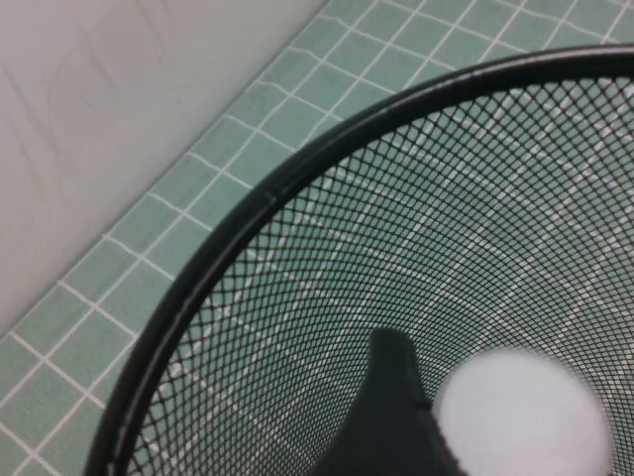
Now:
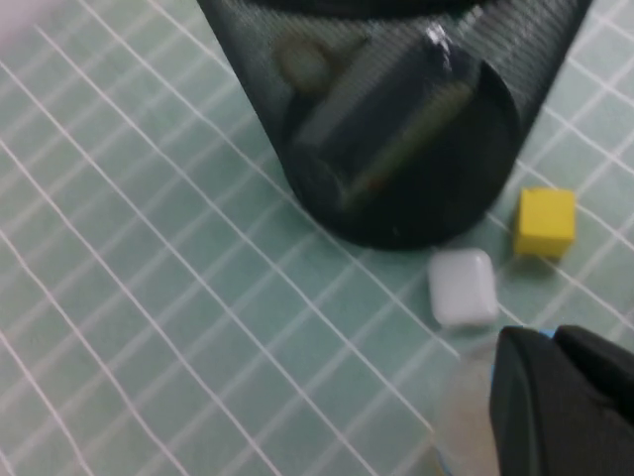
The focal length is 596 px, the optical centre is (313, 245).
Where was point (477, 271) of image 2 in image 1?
out of view
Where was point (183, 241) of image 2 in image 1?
out of view
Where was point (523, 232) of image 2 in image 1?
out of view
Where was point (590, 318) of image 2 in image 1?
out of view
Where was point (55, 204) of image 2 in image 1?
out of view
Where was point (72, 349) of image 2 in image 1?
out of view
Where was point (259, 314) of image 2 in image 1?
out of view
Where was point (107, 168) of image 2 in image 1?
out of view
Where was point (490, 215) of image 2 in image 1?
out of view
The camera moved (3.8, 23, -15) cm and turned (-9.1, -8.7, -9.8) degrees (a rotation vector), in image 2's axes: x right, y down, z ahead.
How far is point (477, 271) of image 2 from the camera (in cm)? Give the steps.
In image 1: out of view, so can't triangulate
Depth ≈ 41.0 cm
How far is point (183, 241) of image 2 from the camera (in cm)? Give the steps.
In image 1: out of view, so can't triangulate
Depth ≈ 47.8 cm
